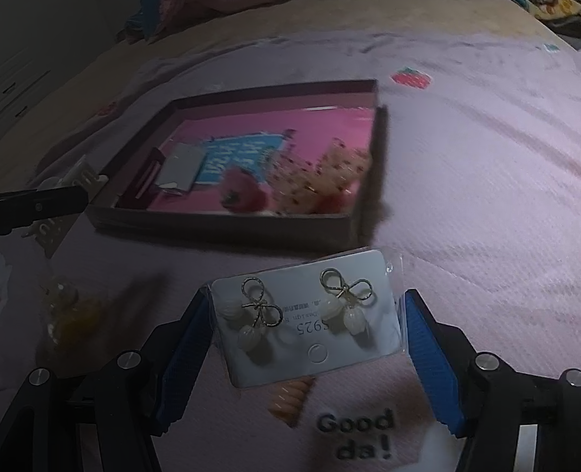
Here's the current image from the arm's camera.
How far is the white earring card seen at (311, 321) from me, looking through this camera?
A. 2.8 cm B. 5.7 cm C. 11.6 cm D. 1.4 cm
C
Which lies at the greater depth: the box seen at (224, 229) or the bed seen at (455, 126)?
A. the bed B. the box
A
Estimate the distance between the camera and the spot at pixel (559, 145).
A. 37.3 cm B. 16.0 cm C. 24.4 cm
C
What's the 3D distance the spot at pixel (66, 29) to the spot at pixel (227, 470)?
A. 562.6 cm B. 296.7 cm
B
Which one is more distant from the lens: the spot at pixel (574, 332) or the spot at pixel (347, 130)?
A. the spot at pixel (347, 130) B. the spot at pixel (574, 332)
A
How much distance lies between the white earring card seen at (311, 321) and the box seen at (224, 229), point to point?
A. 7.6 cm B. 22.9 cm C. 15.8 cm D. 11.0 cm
C
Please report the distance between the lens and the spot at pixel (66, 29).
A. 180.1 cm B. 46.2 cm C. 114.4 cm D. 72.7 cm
A
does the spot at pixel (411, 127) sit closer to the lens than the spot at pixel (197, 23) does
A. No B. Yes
B
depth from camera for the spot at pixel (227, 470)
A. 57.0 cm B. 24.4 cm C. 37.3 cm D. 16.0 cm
D
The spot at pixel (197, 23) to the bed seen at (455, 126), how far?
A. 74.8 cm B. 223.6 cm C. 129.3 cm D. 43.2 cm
C
